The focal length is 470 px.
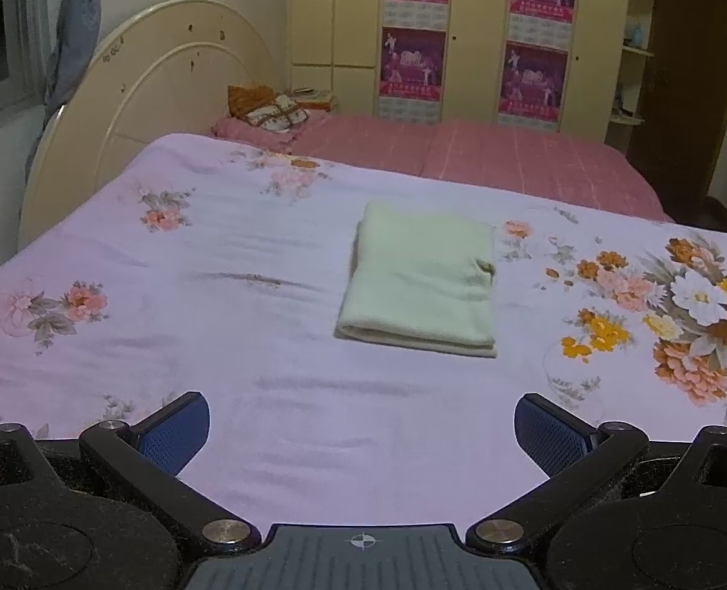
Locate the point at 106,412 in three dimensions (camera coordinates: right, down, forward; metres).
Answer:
(-0.258, 0.119, 0.407)

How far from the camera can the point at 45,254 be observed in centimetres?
57.4

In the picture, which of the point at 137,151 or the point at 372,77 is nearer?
the point at 137,151

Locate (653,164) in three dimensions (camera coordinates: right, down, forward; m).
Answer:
(2.242, -1.006, 3.009)

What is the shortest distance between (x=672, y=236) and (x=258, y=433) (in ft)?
2.771

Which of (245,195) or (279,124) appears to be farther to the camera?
(279,124)

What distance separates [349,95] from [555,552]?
3.067 m

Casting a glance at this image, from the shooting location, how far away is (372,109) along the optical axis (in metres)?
2.844

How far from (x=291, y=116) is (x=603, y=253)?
1.828 metres

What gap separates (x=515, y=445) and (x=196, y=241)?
526 millimetres

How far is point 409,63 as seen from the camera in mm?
2634

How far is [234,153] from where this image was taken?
909mm

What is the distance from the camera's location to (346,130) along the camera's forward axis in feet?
7.283

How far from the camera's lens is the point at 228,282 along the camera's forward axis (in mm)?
604

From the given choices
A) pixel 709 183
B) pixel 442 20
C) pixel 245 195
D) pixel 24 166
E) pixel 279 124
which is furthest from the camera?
pixel 709 183

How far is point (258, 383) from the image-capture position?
0.466 metres

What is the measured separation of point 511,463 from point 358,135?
77.35 inches

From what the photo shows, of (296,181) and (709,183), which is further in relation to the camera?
(709,183)

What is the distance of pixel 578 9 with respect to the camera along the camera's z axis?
2.210 m

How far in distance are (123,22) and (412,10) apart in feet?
5.942

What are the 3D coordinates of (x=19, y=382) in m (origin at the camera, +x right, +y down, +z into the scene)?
(-0.379, 0.097, 0.406)

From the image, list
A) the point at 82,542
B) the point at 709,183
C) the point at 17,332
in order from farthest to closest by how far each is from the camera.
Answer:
the point at 709,183 → the point at 17,332 → the point at 82,542

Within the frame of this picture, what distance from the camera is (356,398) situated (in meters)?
0.460
